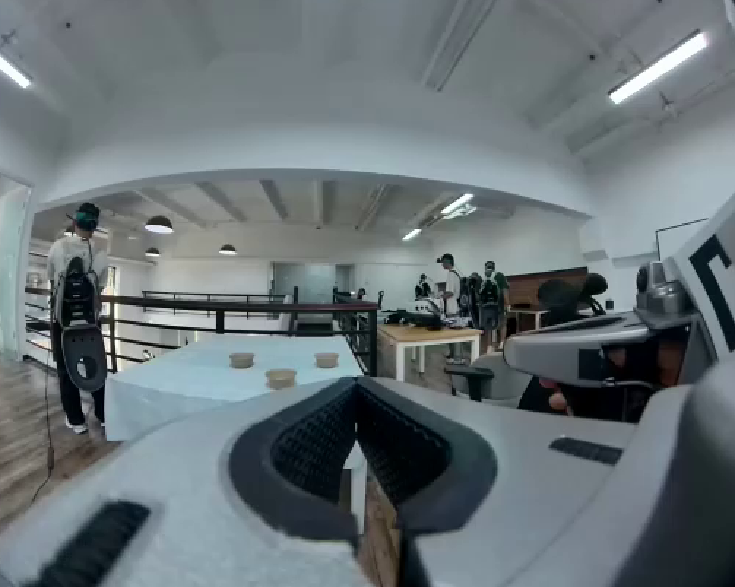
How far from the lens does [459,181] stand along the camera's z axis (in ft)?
6.369

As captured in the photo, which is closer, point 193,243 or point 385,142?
point 385,142

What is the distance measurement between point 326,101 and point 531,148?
2.625 meters

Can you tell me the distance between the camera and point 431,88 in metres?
1.883

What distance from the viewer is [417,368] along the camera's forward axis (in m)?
3.231

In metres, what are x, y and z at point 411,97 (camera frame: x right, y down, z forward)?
(0.524, -2.130, 1.850)

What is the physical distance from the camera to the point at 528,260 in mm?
4090

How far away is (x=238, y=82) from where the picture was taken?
1504 mm

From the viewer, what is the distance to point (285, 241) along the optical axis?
18.451 ft

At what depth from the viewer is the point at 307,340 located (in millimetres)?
1478

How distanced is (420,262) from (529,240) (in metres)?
2.949

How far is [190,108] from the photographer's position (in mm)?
1415

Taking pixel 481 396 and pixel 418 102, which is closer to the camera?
pixel 481 396

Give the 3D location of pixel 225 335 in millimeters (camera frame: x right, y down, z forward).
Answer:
(-1037, 331, 1444)

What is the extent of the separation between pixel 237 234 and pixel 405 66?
5.570m

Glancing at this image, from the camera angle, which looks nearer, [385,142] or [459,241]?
[385,142]

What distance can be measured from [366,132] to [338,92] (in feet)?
1.959

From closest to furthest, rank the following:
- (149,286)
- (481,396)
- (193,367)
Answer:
(193,367) → (481,396) → (149,286)

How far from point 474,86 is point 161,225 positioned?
5159 millimetres

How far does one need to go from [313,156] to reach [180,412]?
1974mm

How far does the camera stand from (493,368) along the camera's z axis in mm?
1041

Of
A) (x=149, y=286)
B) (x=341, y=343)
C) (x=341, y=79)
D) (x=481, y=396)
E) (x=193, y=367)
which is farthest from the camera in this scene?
(x=149, y=286)

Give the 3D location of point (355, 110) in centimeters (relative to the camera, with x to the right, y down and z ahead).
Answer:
(-9.0, -181.8, 175.2)
